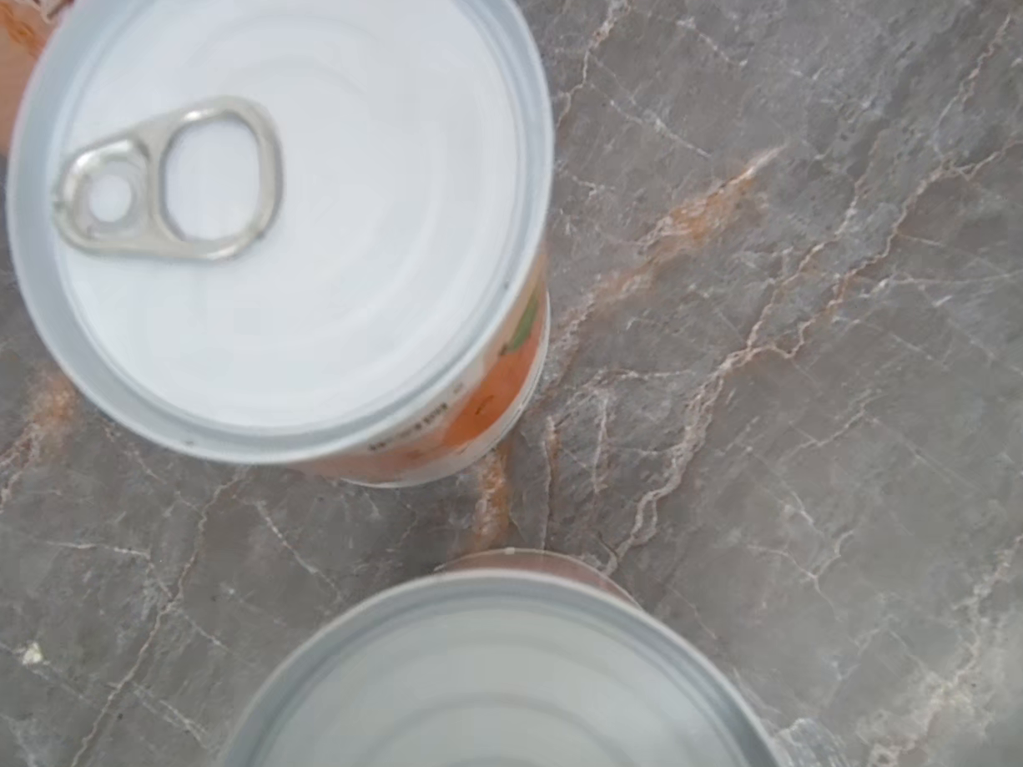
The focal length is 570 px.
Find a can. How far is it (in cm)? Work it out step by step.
Location: (282, 163)
Edge pixels: (9, 236), (541, 236)
Apparent size = 541 - 9 = 532 px
Physical size ≈ 7.3 cm
Depth = focal length · physical size / apparent size = 570 · 7.3 / 532 = 7.8 cm
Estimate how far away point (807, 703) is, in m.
0.122
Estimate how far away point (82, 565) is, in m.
0.139
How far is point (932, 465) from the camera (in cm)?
12.4
